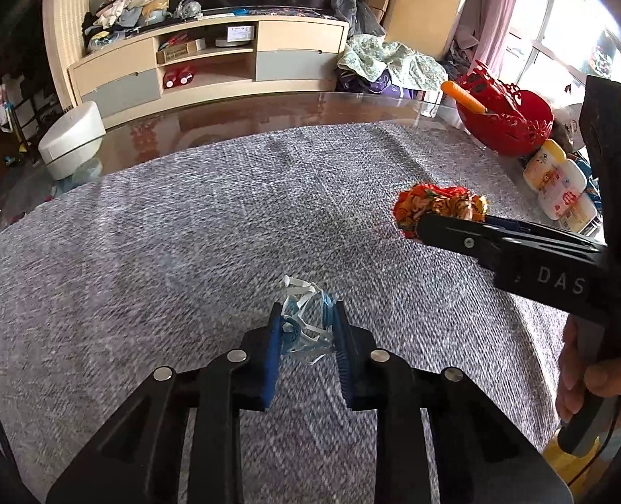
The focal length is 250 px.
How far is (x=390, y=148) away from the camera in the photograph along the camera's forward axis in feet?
0.793

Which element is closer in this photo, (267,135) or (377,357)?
(377,357)

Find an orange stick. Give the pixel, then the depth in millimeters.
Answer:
(466, 98), 257 millimeters

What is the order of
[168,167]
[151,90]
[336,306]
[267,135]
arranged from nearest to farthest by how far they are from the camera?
[336,306] → [168,167] → [267,135] → [151,90]

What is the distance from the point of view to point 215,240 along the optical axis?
0.501ft

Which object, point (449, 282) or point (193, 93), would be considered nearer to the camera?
point (449, 282)

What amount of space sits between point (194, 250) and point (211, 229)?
1.9cm

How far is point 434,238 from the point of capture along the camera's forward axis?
0.416ft

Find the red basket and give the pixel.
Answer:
(508,123)

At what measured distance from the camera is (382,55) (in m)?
1.058

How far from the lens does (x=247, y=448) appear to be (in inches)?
3.59

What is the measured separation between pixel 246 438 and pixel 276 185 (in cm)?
17.3

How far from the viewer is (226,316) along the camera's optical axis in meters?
0.128

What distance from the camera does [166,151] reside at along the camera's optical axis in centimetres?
20.1

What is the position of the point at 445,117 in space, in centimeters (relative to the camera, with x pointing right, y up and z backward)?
(25.0, 24.7, -35.3)

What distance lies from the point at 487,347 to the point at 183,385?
7.35 inches

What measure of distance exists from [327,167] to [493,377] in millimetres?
218

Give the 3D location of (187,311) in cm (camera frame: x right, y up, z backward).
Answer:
(-7.0, -3.4, -12.5)

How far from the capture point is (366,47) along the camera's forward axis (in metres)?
1.030
